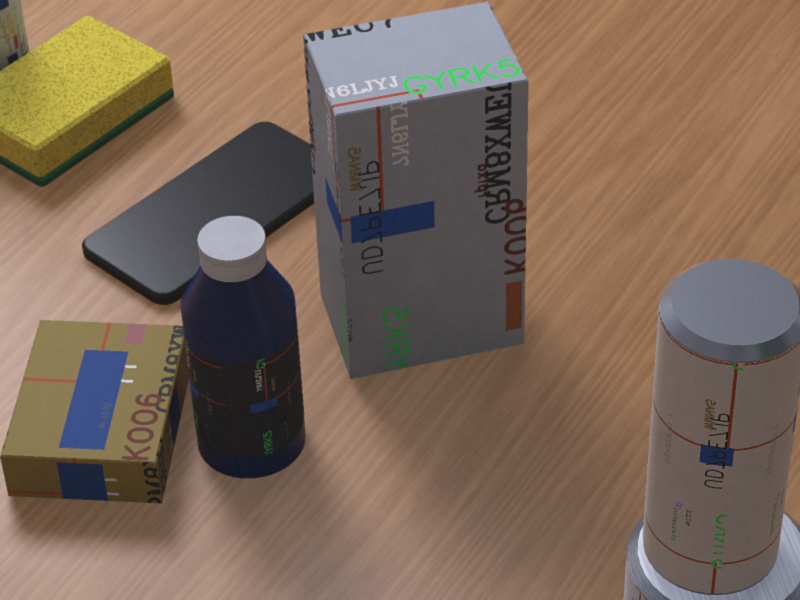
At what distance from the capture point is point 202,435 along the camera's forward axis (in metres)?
1.08

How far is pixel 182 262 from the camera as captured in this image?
3.877 ft

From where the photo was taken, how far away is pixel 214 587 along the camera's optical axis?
1032 millimetres

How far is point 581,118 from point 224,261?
1.107 ft

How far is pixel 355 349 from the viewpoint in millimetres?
1114

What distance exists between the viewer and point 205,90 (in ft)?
4.27

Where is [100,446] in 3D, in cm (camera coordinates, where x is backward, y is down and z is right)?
(-105.9, 6.8, -13.9)

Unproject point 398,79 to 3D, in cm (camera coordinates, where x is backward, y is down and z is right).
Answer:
(-103.1, -10.0, -0.1)

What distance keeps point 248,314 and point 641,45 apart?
0.40 meters

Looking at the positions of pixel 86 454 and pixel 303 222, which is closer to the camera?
pixel 86 454

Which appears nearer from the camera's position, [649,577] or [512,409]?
[649,577]

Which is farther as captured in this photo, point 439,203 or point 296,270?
point 296,270

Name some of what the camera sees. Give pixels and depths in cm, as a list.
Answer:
- sponge (76, 97): 125.3 cm
- box (419, 186): 105.4 cm

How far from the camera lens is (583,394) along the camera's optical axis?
111.6 centimetres

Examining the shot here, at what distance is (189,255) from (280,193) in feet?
0.22

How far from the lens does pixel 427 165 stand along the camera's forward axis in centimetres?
104.7

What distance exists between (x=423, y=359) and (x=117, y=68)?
0.892 feet

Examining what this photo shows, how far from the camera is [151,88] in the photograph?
1.28m
